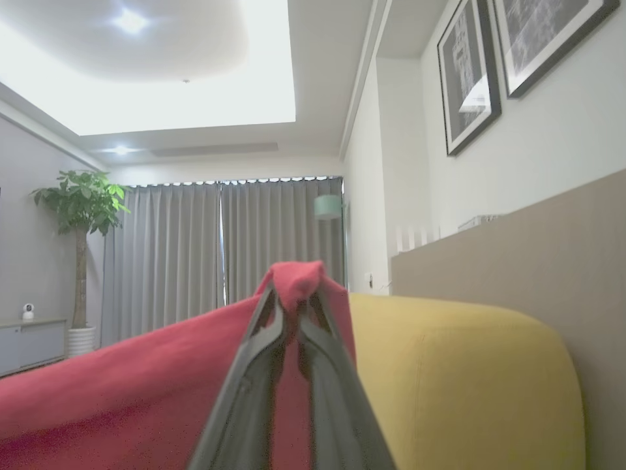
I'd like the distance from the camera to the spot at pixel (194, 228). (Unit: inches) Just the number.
154.7
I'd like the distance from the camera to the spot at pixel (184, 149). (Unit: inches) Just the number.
153.3
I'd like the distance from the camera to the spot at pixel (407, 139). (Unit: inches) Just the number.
80.6
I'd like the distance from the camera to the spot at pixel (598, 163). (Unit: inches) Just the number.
33.9
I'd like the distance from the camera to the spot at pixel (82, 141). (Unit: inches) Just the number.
138.5
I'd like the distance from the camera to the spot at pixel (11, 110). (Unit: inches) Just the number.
103.0
